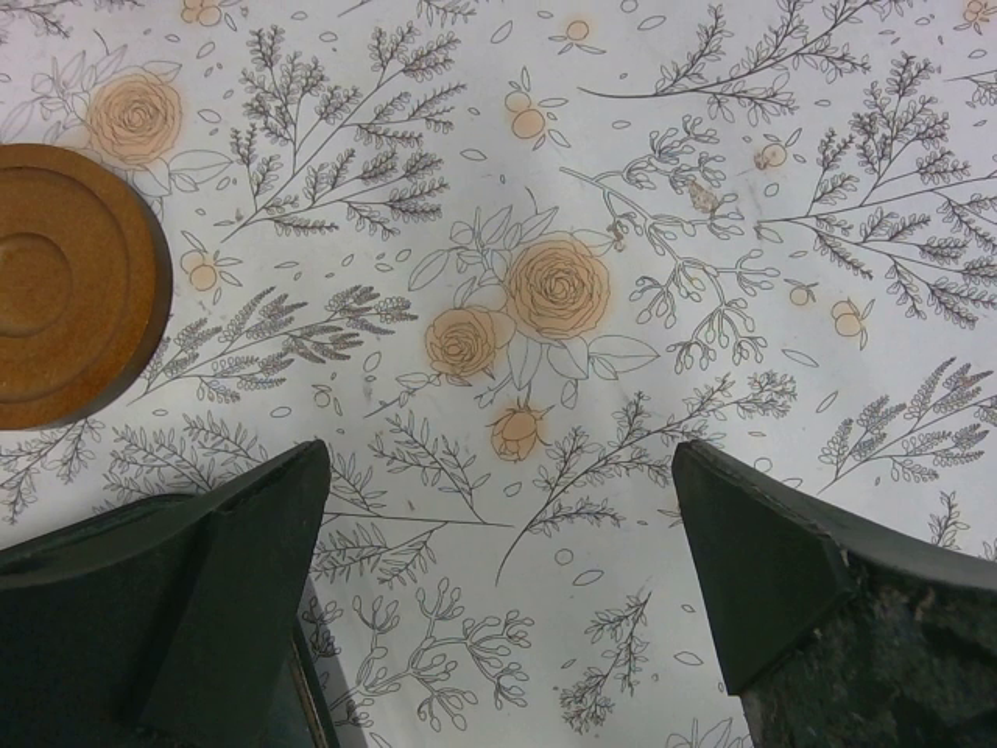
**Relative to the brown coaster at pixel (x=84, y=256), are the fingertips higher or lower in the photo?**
Lower.

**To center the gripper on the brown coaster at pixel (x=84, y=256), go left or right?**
Left.

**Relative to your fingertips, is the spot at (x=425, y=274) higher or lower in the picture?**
Higher.

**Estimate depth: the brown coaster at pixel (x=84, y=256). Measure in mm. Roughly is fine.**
Around 227 millimeters.

